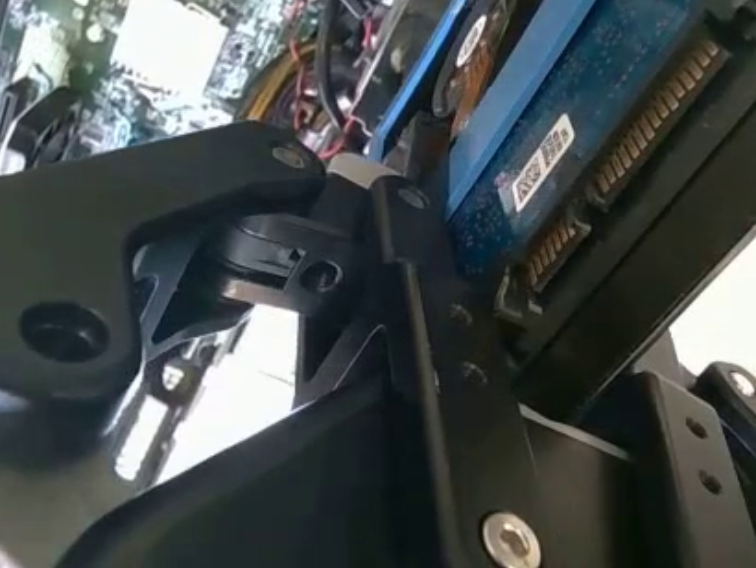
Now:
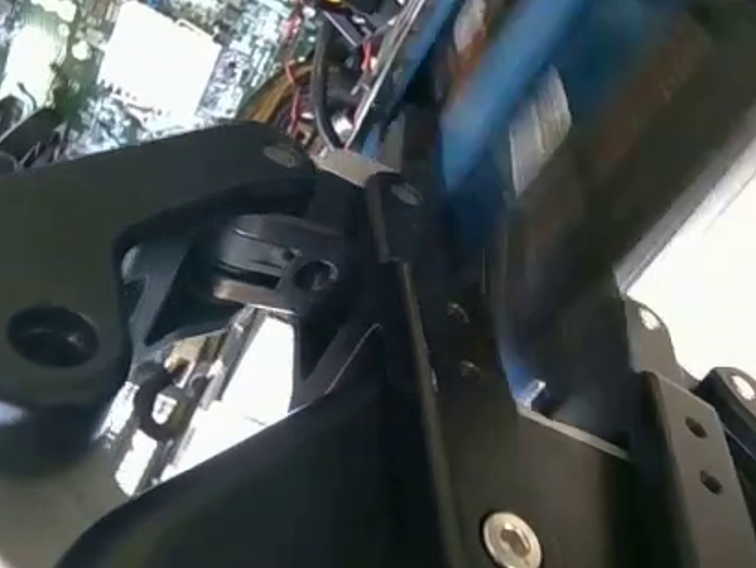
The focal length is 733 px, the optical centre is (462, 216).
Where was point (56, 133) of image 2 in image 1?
[71, 111]
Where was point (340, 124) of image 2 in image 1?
[342, 101]
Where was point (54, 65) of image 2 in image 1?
[69, 47]
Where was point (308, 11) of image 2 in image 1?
out of view
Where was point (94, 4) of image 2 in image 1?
out of view
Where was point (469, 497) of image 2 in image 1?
on the gripper
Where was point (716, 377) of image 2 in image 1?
on the gripper
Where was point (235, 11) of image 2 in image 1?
out of view
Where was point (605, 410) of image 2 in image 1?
on the gripper
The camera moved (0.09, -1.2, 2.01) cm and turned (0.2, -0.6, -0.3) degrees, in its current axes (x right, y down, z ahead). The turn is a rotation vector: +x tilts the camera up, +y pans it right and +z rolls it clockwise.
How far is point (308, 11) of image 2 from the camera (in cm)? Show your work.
Match in image 1: out of view, so can't triangulate
Depth ≈ 31.9 cm
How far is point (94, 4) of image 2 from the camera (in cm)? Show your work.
Match in image 1: out of view, so can't triangulate
Depth ≈ 32.3 cm
